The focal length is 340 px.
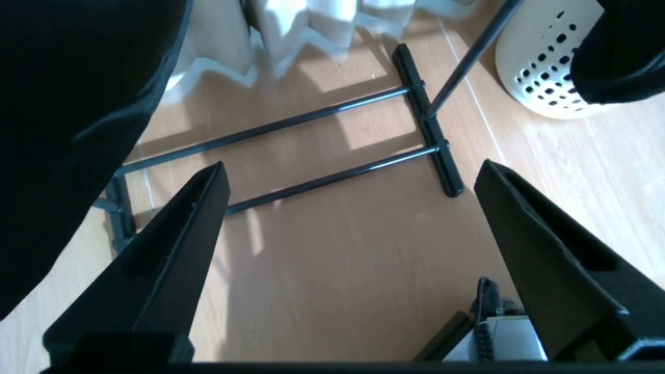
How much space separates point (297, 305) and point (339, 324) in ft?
0.32

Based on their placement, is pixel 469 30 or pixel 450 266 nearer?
pixel 450 266

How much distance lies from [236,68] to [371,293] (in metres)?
0.61

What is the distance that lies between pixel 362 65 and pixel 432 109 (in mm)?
227

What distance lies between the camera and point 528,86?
30.64 inches

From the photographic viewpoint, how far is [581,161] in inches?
32.34

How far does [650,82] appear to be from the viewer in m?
0.52

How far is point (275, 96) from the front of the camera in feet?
2.76

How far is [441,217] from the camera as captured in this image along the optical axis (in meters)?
0.78

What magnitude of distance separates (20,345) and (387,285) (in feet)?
2.60

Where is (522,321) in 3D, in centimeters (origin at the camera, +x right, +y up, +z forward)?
(28.9, -20.1, 50.0)

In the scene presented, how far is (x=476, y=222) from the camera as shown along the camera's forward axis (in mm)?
782

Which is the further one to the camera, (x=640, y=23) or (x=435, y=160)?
(x=435, y=160)

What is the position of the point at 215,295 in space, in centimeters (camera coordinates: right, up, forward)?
(-24.8, -23.8, 73.8)

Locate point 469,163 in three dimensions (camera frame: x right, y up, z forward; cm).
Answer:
(33.8, 5.7, 81.3)

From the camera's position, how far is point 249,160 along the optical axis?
2.637 ft

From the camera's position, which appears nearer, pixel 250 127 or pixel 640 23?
pixel 640 23

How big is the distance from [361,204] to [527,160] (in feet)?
1.39

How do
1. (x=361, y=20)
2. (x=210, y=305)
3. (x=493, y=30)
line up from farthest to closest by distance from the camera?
1. (x=361, y=20)
2. (x=210, y=305)
3. (x=493, y=30)

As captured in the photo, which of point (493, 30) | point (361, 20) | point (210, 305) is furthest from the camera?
point (361, 20)

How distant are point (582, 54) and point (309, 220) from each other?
0.59 meters

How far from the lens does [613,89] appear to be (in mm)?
547

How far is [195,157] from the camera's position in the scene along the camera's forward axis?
0.80 metres
